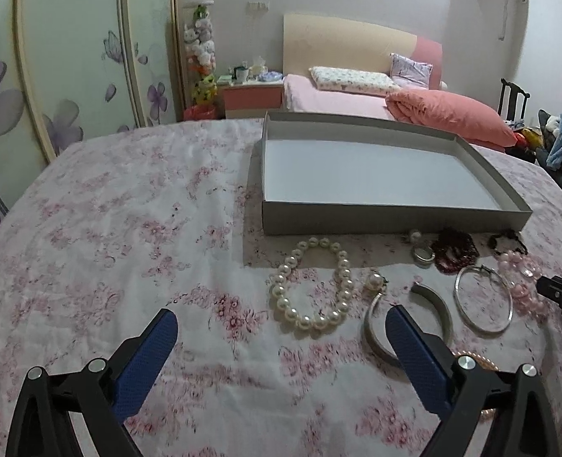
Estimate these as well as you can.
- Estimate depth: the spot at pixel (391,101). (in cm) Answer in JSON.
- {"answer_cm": 136.7}
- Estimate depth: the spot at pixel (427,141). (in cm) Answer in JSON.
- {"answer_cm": 35.4}
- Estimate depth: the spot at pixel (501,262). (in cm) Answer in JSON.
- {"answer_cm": 19.3}
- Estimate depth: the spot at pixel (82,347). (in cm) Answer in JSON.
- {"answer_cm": 12.9}
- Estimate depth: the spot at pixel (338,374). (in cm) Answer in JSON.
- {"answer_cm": 13.3}
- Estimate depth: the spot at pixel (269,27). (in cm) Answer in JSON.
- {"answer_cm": 164.1}
